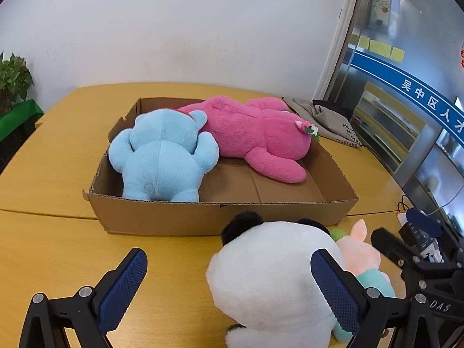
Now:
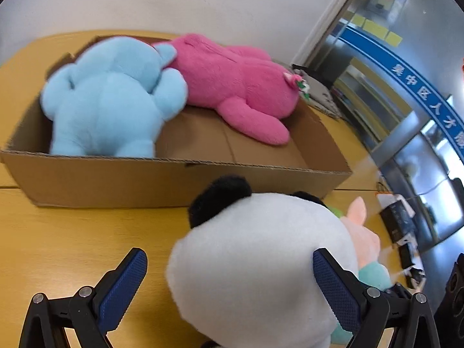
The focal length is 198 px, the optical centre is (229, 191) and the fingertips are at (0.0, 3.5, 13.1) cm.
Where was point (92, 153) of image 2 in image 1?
[155, 199]
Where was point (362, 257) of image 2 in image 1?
[357, 265]
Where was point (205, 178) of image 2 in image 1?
[233, 214]
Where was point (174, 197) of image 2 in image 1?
[213, 228]
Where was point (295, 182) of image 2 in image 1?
[304, 212]
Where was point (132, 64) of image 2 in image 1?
[176, 133]
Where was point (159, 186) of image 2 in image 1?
[203, 220]
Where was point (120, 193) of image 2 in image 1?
[175, 225]
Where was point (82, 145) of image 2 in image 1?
[148, 193]
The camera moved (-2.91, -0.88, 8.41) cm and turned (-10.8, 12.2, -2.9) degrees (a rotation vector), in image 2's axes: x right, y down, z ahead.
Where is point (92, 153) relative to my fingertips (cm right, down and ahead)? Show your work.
Match in image 1: (155, 199)
Lens distortion: too large to triangulate
Depth ≈ 15.8 cm
Right of the camera ≈ -13.4 cm
Down from the camera ≈ -3.7 cm
From the fingertips = (right, down, depth) - fingertips = (-13.4, -3.7, 15.8) - (0.0, 3.5, 13.1) = (-13.4, -7.2, 2.7) cm
Would closing now pinch that exact spot? no
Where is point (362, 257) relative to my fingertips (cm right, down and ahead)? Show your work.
Match in image 1: (357, 265)
Lens distortion: large, but it mostly cancels out here
Corrected for the turn = (357, 265) rotated by (10.8, -12.2, 2.9) degrees = (297, 224)
Parallax in x = 297 - 362 = -65 px
Pixels from centre = 297 - 229 = 68 px
Depth = (focal length · move right - pixels from centre · move ahead) / parallax = (198 · (-2.91) - 68 · 8.41) / (-65) = (-576.18 - 571.88) / (-65) = -1148.06 / (-65) = 17.7 cm
Right of the camera ≈ 15.0 cm
Down from the camera ≈ 7.4 cm
From the fingertips = (right, down, depth) - fingertips = (15.0, 7.4, 17.7) - (0.0, 3.5, 13.1) = (15.0, 3.9, 4.6) cm
Would closing now pinch that exact spot? no
